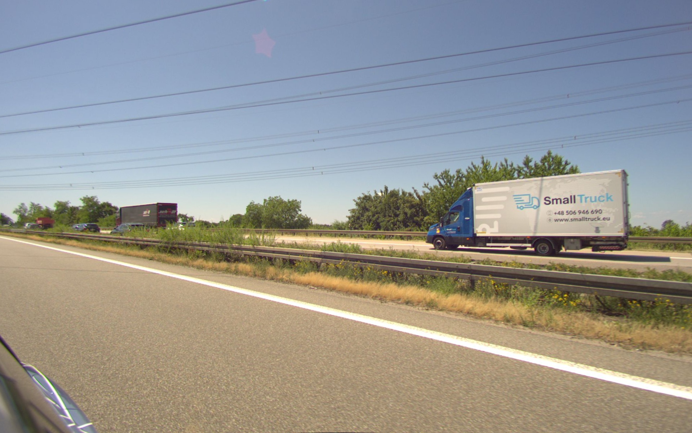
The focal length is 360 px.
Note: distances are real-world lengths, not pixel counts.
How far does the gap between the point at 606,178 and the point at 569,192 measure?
136 centimetres

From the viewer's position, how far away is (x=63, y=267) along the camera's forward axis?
39.3 feet

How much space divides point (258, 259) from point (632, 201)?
14.2m

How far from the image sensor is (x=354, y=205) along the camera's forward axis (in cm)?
3792

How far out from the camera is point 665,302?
4.99 m

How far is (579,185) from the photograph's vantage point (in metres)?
15.0

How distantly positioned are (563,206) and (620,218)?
2.02 metres

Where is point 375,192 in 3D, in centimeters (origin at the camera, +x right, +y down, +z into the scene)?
(368, -229, 3784)

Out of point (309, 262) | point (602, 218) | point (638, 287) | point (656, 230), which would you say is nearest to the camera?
point (638, 287)

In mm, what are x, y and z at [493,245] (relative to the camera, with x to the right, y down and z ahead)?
(7502, 1449, 17693)

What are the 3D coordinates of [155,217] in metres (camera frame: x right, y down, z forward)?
(-23.74, 0.21, 46.08)

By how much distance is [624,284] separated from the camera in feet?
17.2

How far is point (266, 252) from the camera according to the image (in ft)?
36.3

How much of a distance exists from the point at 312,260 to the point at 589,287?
20.1ft

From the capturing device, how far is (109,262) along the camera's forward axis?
43.9 feet

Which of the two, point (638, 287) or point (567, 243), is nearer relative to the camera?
point (638, 287)

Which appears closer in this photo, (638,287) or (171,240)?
(638,287)

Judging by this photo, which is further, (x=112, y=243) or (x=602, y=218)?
(x=112, y=243)

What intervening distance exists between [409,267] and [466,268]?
47.3 inches

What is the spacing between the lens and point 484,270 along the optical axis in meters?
6.59

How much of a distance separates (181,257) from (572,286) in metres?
13.6

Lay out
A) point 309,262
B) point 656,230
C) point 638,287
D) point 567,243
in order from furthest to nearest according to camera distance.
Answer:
point 567,243 > point 656,230 > point 309,262 > point 638,287

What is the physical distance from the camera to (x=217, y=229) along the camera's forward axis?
12.8 m
